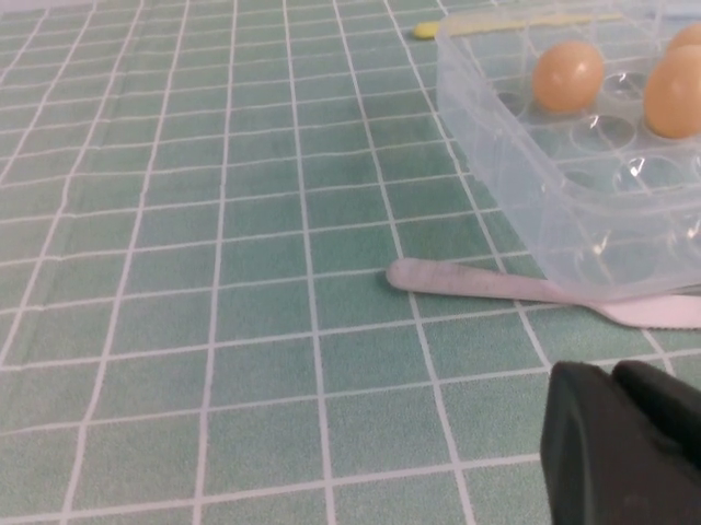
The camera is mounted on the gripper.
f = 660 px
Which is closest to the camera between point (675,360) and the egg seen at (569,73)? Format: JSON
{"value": "point (675,360)"}

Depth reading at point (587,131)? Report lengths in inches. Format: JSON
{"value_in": 16}

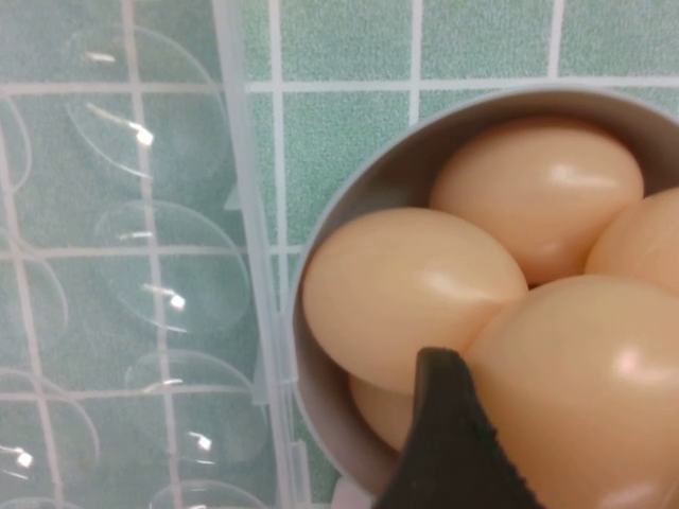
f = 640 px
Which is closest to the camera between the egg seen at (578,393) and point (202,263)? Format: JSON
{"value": "egg seen at (578,393)"}

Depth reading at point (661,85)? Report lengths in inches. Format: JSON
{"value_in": 7}

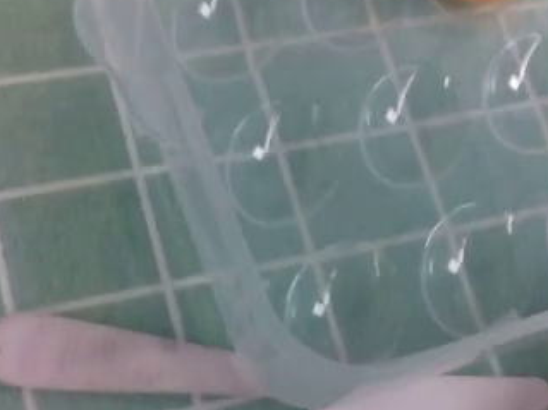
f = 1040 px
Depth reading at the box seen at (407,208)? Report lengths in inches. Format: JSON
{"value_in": 13}

